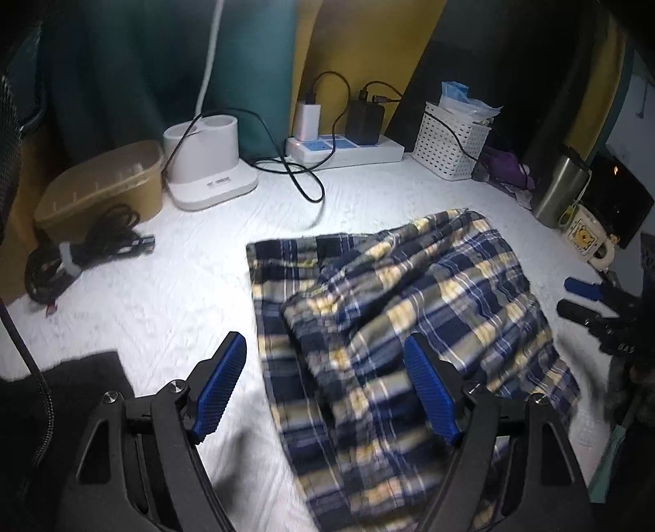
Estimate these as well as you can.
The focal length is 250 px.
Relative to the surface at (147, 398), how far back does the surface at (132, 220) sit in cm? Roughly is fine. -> Roughly 12 centimetres.
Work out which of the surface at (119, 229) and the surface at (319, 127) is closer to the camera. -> The surface at (119, 229).
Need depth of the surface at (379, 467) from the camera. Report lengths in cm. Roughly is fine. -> Roughly 9 centimetres.
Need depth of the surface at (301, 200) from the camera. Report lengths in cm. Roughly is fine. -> Roughly 27 centimetres.
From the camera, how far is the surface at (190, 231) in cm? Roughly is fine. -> Roughly 21 centimetres.
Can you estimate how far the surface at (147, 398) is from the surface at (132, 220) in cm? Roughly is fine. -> Roughly 19 centimetres.
